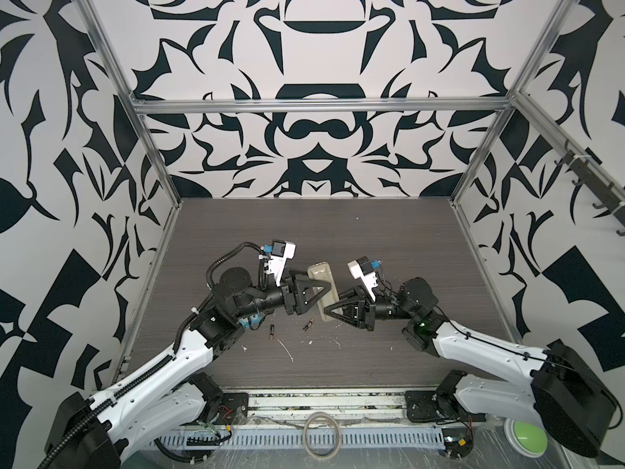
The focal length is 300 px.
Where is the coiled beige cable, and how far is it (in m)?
(322, 413), 0.768 m
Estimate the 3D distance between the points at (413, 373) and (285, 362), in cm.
35.4
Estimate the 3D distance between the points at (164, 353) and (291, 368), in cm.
42.0
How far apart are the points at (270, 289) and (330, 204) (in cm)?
73.1
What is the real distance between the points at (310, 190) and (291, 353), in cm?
65.7
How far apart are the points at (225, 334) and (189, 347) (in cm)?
6.4
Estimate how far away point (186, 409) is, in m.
0.585
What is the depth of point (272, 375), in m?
0.817
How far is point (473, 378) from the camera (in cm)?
63.8
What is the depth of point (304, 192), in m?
1.261
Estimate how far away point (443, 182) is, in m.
1.209
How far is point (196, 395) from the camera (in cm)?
62.6
